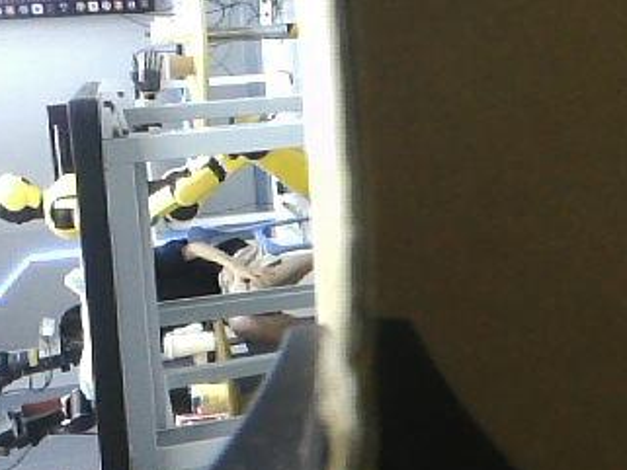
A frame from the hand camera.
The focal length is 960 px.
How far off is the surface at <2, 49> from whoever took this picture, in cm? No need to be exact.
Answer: about 564 centimeters
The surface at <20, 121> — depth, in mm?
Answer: about 5729 millimeters
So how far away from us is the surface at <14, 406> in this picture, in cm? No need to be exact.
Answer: about 198 centimeters
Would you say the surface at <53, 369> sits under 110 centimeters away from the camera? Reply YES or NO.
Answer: NO
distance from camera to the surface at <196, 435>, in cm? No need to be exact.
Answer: about 189 centimeters
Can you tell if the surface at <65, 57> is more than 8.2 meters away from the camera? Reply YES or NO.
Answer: NO
